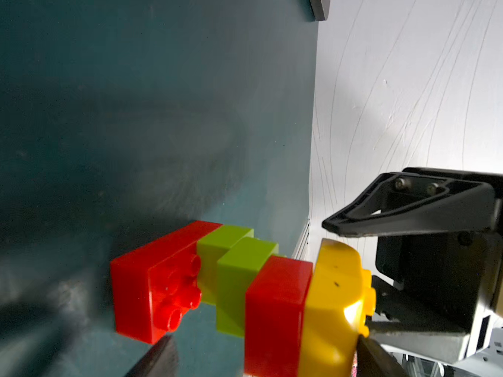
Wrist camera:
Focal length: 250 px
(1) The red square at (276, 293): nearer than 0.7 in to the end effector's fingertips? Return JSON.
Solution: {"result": false}
